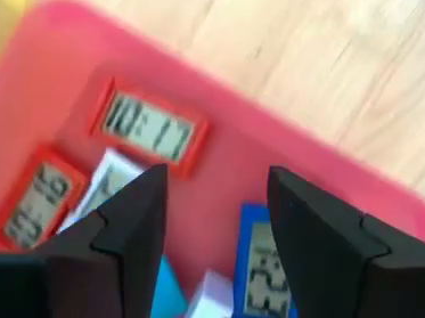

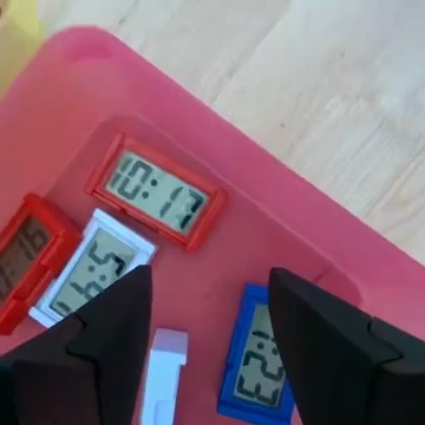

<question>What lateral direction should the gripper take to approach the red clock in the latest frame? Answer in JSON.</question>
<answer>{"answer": "left"}</answer>
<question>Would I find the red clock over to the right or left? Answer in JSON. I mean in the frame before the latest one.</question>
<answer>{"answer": "left"}</answer>
